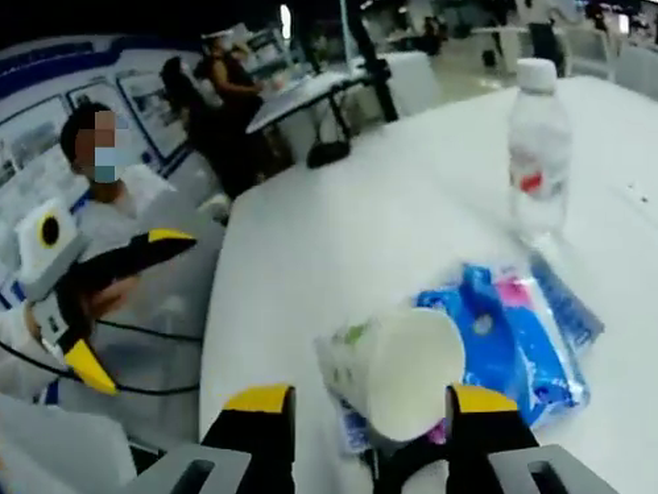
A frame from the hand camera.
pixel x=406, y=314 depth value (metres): 0.134
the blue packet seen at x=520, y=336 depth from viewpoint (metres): 0.147
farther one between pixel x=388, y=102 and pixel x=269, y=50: pixel x=269, y=50
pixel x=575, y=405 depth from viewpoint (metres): 0.094
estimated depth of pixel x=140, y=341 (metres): 0.278
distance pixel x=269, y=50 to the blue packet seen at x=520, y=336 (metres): 4.760
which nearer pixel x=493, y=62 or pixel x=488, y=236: pixel x=488, y=236
